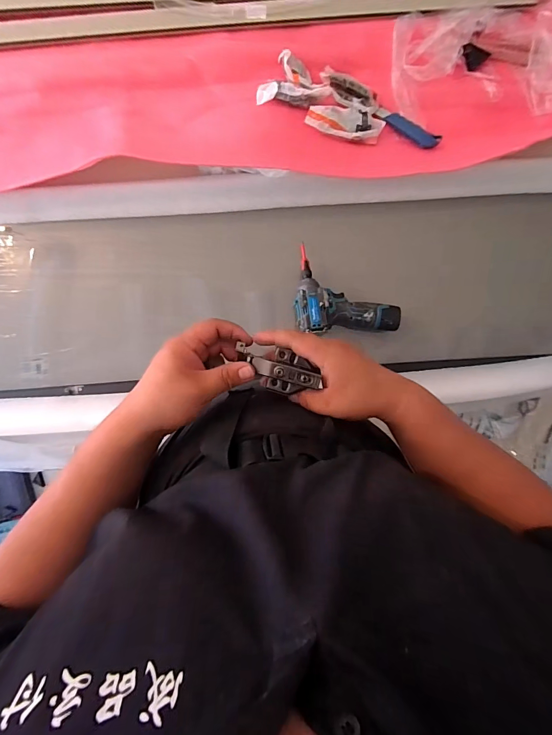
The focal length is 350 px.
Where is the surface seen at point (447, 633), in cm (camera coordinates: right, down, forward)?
(9.1, 14.1, 18.8)

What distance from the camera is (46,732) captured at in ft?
0.540

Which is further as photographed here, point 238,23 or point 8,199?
point 238,23

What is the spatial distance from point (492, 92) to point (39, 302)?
1089mm

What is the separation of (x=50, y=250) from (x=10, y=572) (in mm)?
657

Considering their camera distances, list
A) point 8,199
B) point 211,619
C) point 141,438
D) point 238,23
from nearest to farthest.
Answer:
point 211,619, point 141,438, point 8,199, point 238,23

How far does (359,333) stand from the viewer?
726 mm

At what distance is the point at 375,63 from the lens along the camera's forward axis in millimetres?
776

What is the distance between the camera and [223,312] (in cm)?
76.8

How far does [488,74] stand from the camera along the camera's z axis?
31.39 inches

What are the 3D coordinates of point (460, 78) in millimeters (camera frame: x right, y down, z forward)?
(404, -634, 777)

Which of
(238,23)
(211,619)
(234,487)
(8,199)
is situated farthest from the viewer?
(238,23)

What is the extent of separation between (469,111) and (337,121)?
12.35 inches

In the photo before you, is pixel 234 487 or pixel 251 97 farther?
pixel 251 97

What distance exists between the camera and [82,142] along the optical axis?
0.751 meters

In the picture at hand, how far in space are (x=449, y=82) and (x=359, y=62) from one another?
20.2 cm

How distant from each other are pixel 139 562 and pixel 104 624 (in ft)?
0.126

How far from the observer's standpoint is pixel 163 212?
75.2 centimetres

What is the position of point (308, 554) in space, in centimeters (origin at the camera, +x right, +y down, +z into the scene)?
(2.0, 11.5, 21.9)

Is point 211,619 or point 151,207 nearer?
point 211,619

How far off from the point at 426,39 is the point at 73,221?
2.773 ft

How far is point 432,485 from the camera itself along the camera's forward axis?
288 mm

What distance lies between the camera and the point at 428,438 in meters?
0.366
